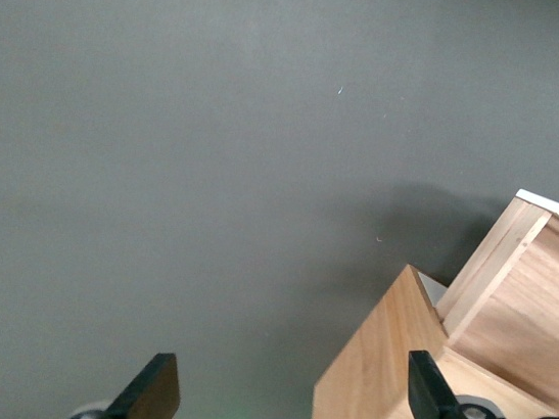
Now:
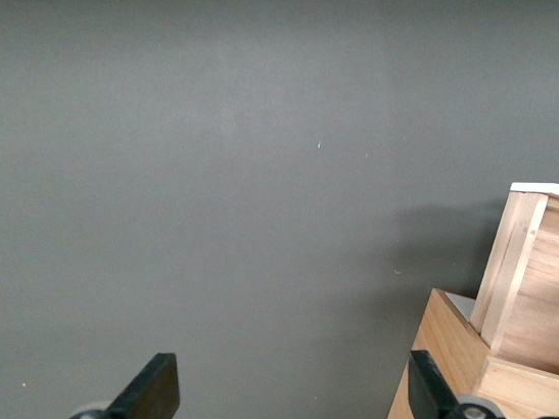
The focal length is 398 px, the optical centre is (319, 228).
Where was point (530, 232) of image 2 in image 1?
[522, 244]
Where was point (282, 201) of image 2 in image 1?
[286, 138]
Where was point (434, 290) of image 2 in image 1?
[408, 266]
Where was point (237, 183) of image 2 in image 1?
[245, 106]
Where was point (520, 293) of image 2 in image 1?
[491, 296]
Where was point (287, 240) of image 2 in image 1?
[281, 179]
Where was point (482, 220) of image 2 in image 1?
[475, 213]
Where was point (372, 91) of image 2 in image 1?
[411, 50]
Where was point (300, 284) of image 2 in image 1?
[282, 225]
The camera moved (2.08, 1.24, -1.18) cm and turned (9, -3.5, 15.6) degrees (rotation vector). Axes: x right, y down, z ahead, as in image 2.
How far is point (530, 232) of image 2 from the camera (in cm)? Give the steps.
In image 1: (522, 244)
Lens distortion: small
Corrected for the turn = (522, 244) rotated by (-9, 3.5, -15.6) degrees = (560, 247)
Parallax in x = 560 - 530 = 30 px
Pixels from centre = 560 - 319 = 241 px
Depth = (focal length · move right - pixels from centre · move ahead) / parallax = (398 · 2.08 - 241 · (-1.18)) / 30 = (827.84 - (-284.38)) / 30 = 1112.22 / 30 = 37.1 cm
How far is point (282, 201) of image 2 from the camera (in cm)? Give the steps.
In image 1: (286, 138)
Lens distortion: small
Corrected for the turn = (286, 138) rotated by (-9, 3.5, -15.6) degrees = (297, 210)
Parallax in x = 297 - 282 = 15 px
Pixels from centre = 297 - 319 = -22 px
Depth = (focal length · move right - pixels from centre · move ahead) / parallax = (398 · 2.08 - (-22) · (-1.18)) / 15 = (827.84 - 25.96) / 15 = 801.88 / 15 = 53.5 cm
